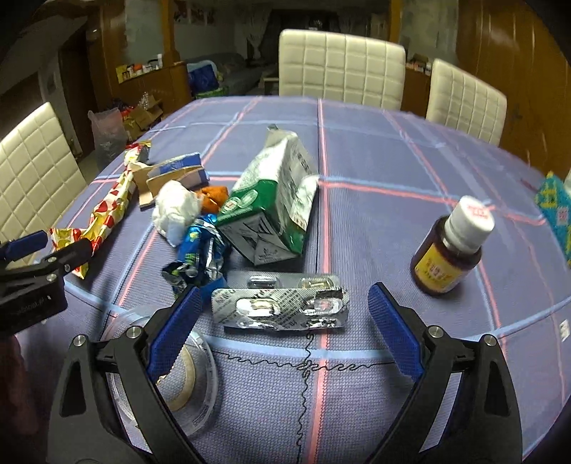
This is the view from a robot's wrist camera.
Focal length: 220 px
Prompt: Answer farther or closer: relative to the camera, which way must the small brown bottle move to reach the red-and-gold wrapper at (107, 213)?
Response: Farther

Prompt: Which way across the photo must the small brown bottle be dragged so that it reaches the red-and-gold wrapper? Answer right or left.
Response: Left

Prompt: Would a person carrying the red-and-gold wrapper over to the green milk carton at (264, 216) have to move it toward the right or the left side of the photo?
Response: Right

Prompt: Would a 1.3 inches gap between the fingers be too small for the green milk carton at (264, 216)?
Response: Yes

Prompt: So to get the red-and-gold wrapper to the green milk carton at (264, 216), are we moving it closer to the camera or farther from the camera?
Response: Closer

